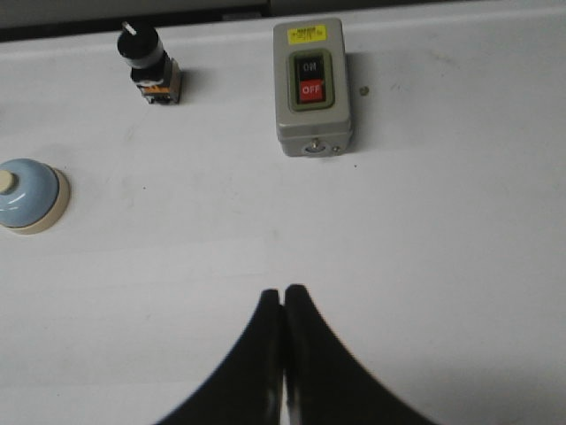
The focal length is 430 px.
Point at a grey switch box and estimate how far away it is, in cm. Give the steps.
Pixel: (313, 117)
Endpoints: (305, 21), (316, 156)
Size in pixels = √((316 − 305)² + (156 − 21)²) = 135 px
Actual size ≈ 11.2 cm
Distance = focal length × actual size ÷ size in pixels = 430 × 11.2 ÷ 135 = 35.7 cm
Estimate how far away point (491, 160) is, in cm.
35.7
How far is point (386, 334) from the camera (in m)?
0.31
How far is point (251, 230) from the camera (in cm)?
35.6
